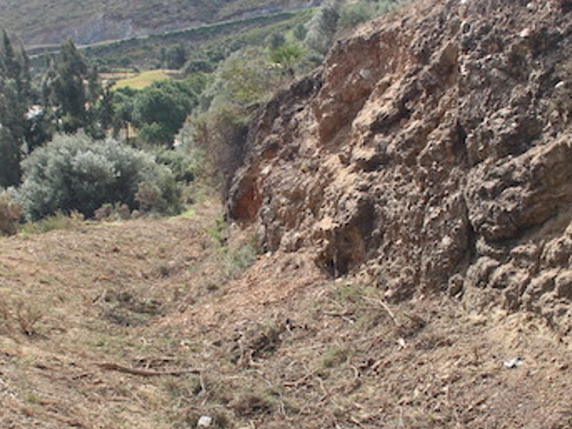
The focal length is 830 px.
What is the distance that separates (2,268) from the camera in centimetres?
1083

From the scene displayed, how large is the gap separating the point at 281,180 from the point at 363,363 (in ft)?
16.2

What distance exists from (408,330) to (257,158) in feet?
20.7

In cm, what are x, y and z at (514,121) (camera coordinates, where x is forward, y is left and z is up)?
(741, -202, 82)

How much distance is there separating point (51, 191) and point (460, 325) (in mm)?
14905

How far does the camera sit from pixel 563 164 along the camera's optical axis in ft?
22.2

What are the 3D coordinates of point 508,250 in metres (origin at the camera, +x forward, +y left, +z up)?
(7.04, -1.88, -0.31)

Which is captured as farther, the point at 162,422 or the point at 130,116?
the point at 130,116

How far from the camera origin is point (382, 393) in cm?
673

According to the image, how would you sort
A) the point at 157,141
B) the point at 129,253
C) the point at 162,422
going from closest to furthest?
the point at 162,422, the point at 129,253, the point at 157,141

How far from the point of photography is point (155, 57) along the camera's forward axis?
6063cm

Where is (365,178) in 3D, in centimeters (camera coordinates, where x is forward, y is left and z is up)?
(955, -91, 41)

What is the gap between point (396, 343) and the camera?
23.9 feet

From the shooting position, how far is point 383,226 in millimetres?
8864

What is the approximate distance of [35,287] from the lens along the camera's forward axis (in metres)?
10.5

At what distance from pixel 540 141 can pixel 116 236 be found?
9.18m

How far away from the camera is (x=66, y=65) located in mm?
32126

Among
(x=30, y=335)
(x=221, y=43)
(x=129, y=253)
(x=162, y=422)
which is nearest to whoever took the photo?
(x=162, y=422)

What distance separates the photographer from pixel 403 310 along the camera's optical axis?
7702 millimetres

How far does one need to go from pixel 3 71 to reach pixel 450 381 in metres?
28.2

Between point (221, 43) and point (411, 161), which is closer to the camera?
point (411, 161)

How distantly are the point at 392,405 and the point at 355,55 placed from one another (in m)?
5.83

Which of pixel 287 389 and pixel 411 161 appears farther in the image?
pixel 411 161
